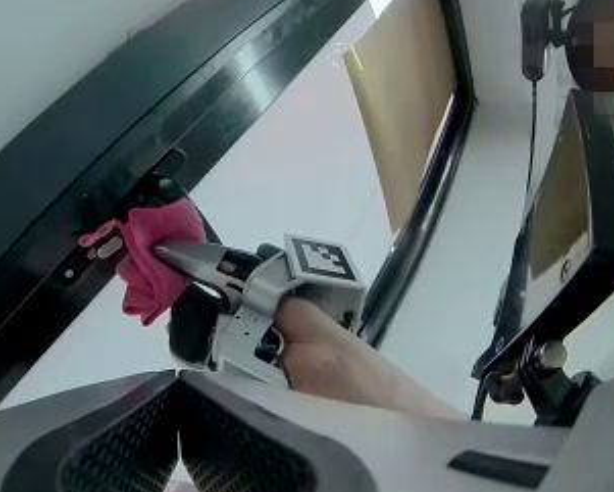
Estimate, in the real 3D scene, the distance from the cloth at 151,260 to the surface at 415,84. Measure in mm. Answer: 873 mm
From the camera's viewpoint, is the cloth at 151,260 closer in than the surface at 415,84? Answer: yes
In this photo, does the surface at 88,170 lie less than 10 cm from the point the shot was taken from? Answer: no
